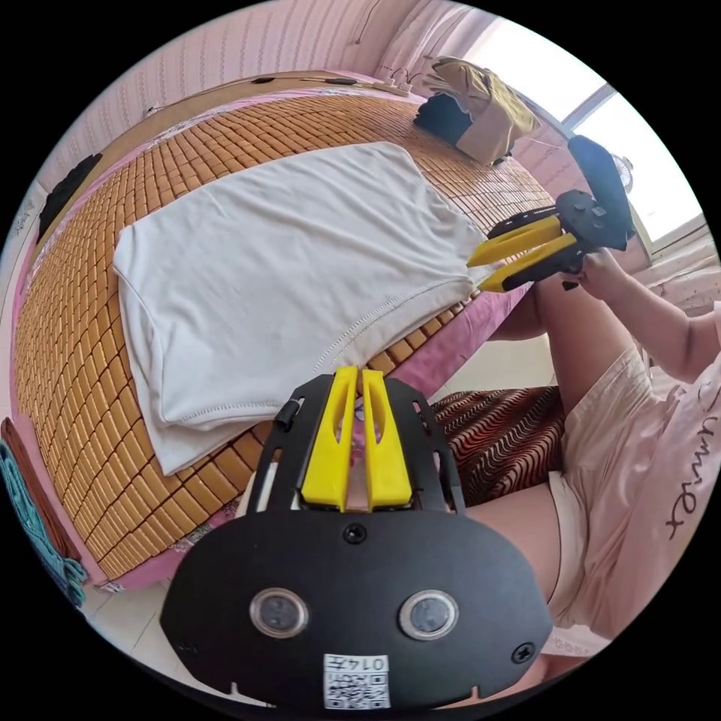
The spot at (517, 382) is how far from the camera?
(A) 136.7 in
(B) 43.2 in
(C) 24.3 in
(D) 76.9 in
B
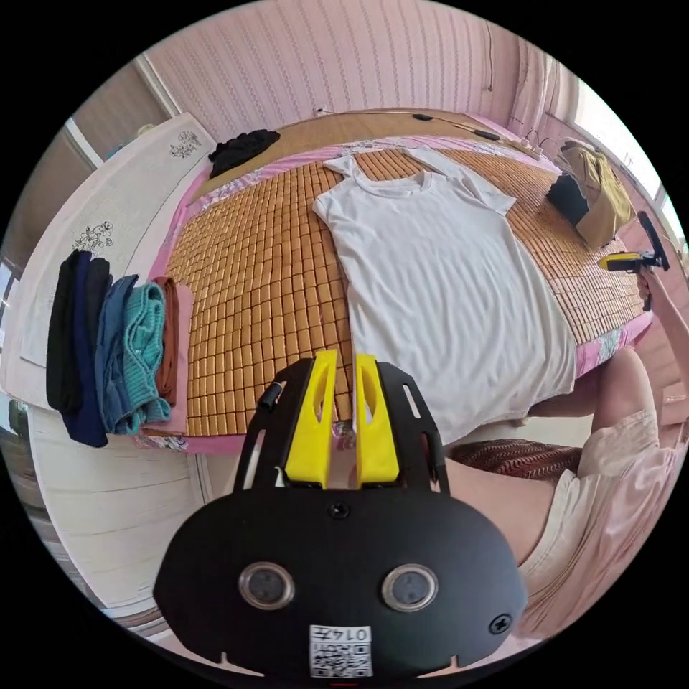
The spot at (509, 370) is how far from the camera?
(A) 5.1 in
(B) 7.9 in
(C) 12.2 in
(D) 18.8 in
C
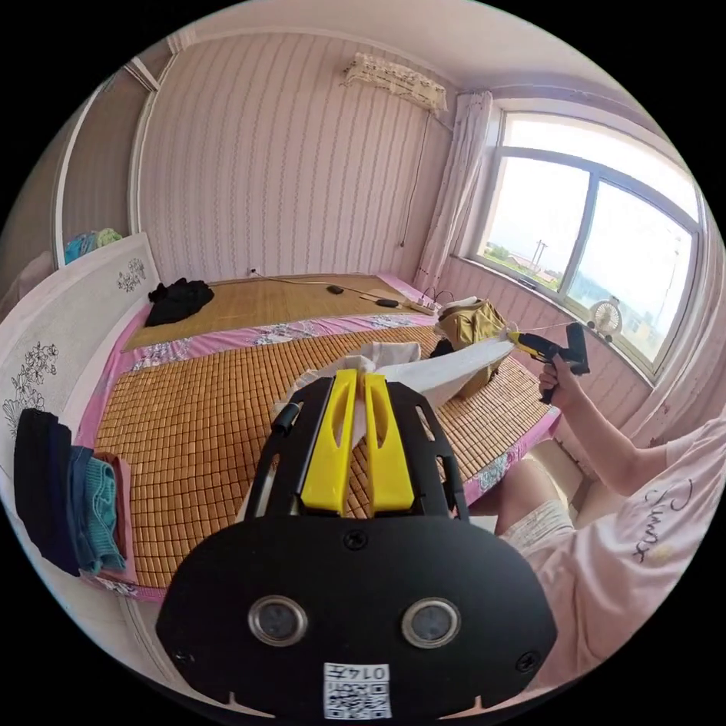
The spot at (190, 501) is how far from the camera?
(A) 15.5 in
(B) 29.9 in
A
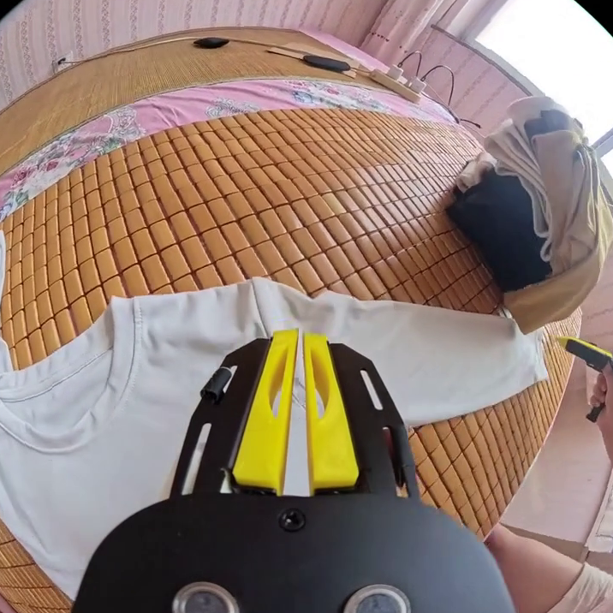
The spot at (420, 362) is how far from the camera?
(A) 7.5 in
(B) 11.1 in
B
